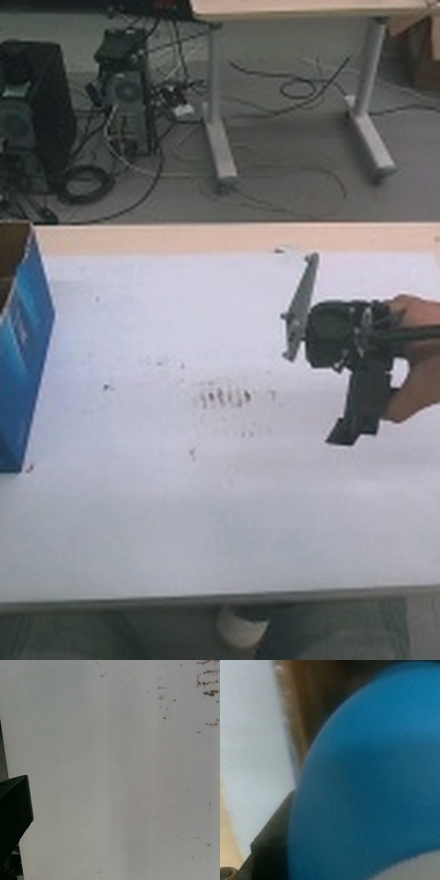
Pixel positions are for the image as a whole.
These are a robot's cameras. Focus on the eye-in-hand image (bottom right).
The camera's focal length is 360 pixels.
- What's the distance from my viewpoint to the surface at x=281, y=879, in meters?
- 0.091 meters.
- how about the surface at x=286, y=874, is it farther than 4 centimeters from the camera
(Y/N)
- Y.
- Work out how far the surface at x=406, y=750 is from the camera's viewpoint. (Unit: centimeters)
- 7.5 centimeters.
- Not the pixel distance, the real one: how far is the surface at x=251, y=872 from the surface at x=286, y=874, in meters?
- 0.009 meters.
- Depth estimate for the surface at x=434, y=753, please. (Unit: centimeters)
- 7.3 centimeters.
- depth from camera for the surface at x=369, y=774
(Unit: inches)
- 3.0 inches.
